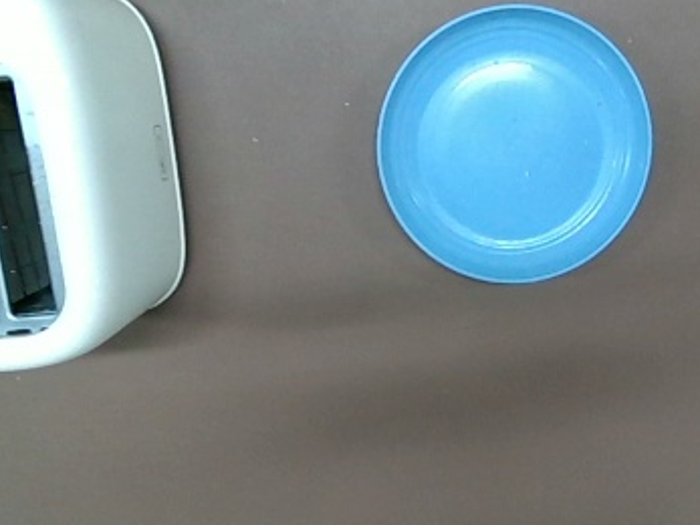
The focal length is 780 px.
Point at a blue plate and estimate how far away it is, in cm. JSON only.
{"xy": [513, 128], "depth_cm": 57.6}
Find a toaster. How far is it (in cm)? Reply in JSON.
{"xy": [39, 67], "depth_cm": 40.7}
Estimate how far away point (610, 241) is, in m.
0.58
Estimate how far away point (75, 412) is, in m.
0.61
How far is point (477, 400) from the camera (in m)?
0.62
